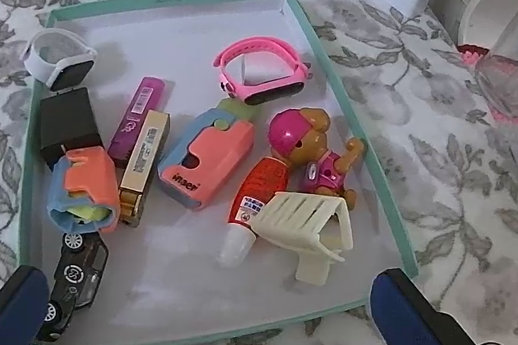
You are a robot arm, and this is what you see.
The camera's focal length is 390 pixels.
**Question:** If air were blown at the white watch at (60, 64) from the outside inward toward the photo's middle, which way would the white watch at (60, 64) be pushed, left or right?
**Answer:** Right.

**Question:** Moving the center of a region of interest from the white watch at (60, 64) over to the pink watch at (289, 84), is the horizontal move to the left or right?
**Answer:** Right.

